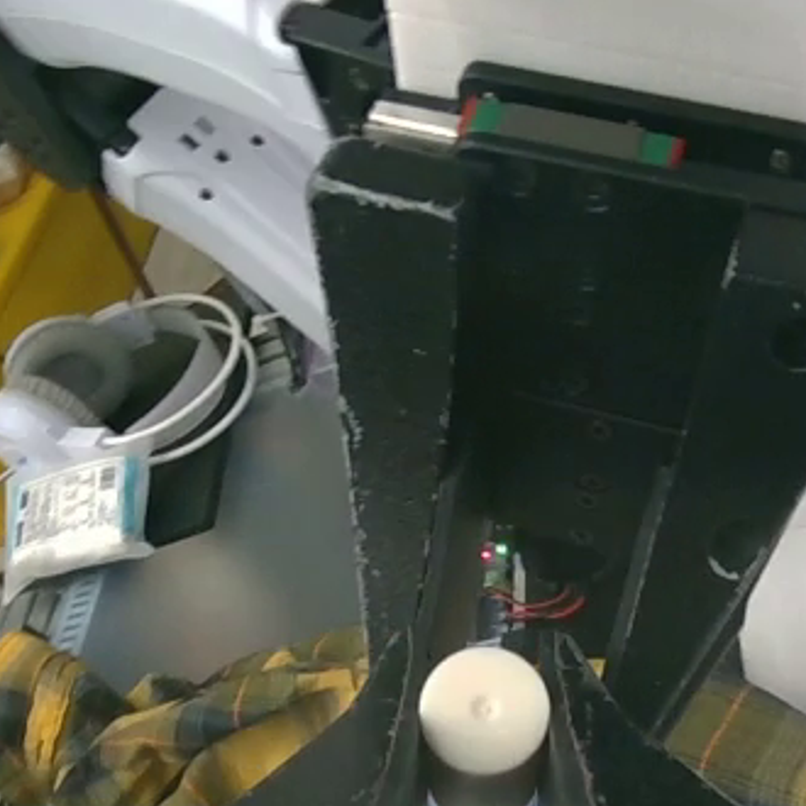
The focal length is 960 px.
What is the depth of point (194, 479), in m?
0.756
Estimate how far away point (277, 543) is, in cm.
69.4
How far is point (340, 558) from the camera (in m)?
0.655
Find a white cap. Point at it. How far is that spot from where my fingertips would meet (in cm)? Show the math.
Where the fingertips would meet: pixel (489, 660), depth ≈ 14.9 cm
White cap: pixel (482, 699), depth ≈ 11.3 cm
Ahead = object depth − fingertip depth = 11.3 − 14.9 = -3.6 cm
Right of the fingertips ≈ -0.1 cm
Down from the fingertips ≈ 0.1 cm
Straight-line distance = √(ahead² + right² + down²) = √((-3.6)² + (-0.1)² + 0.1²) = 3.6 cm
